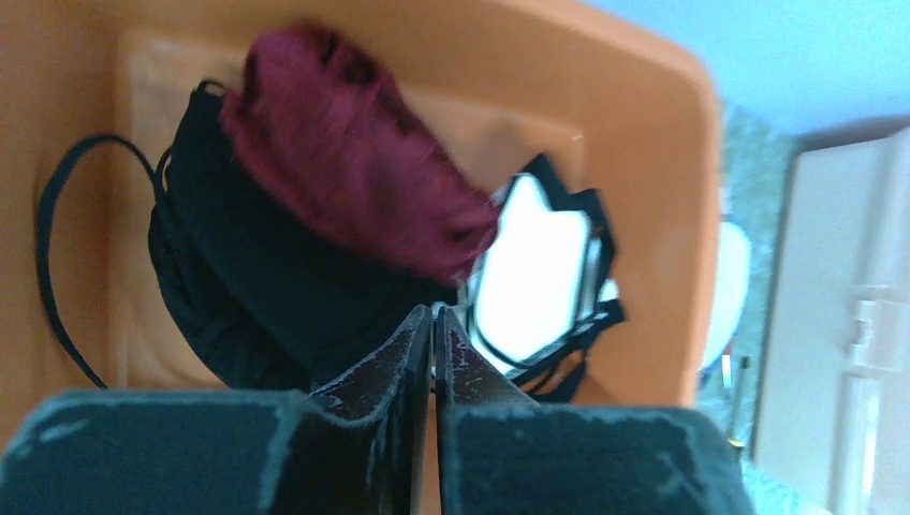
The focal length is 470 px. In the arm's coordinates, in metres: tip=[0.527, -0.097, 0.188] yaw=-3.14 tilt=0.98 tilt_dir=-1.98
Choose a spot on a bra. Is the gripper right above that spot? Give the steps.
Bra: at (323, 173)
Spot straight below the gripper: (336, 289)
Error right in the picture ~ -0.011 m
Error up in the picture ~ 0.057 m
Picture right, in the arm's axes = (cos(yaw), sin(yaw)) = (cos(-3.14), sin(-3.14)) = (-1.000, -0.002)
Picture up, in the arm's axes = (-sin(yaw), cos(yaw)) = (0.002, -1.000)
Move = error right * picture right + error up * picture up = -0.011 * (-1.000, -0.002) + 0.057 * (0.002, -1.000) = (0.011, -0.057) m
Target = tip + move = (0.527, -0.097) + (0.011, -0.057) = (0.538, -0.154) m
Length of the move = sqrt(0.011**2 + (-0.057)**2) = 0.058 m
Lined up (within 0.02 m)? 0.058 >= 0.02, so no
